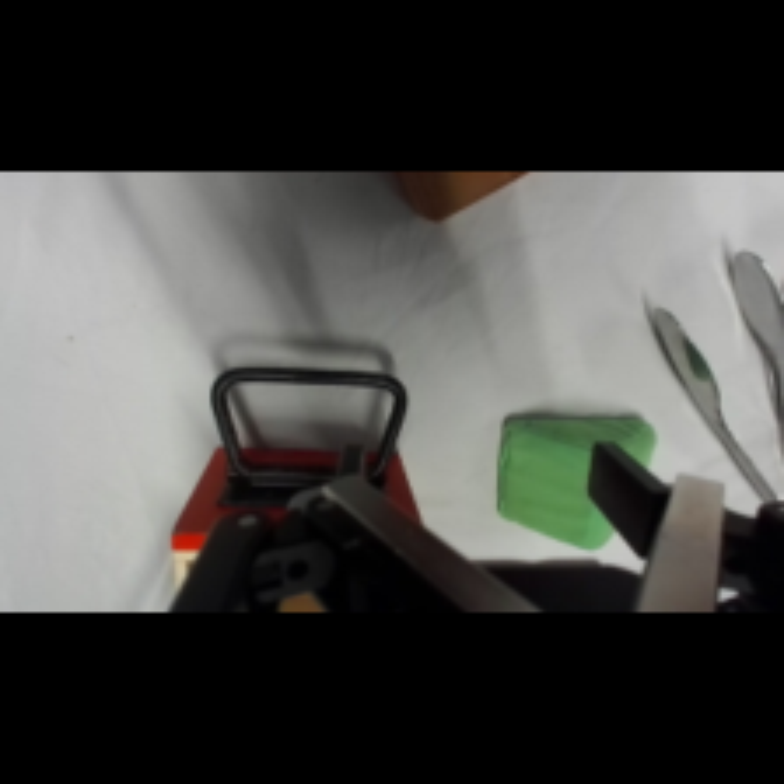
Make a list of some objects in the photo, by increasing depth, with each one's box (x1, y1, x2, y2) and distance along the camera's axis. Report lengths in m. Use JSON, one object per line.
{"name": "silver knife", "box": [732, 252, 784, 452], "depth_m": 0.265}
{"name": "green block", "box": [497, 416, 658, 550], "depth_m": 0.273}
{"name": "silver knife", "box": [651, 308, 777, 504], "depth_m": 0.278}

